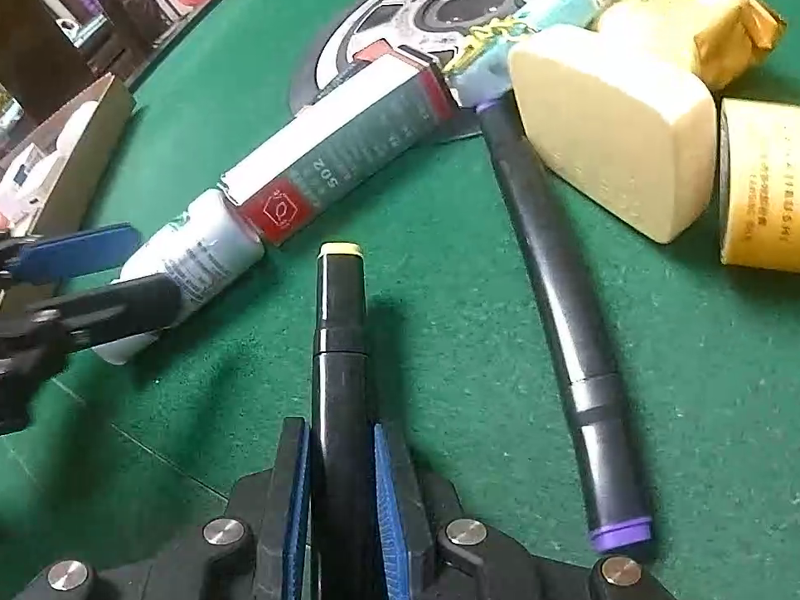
**I need the width of the small box at pixel column 385, row 108. I need it in mm. A rough figure will do. Return JSON.**
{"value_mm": 36}

**Camera-to-small box at pixel column 385, row 108 range in mm? A rough figure will do. Return JSON.**
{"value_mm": 177}

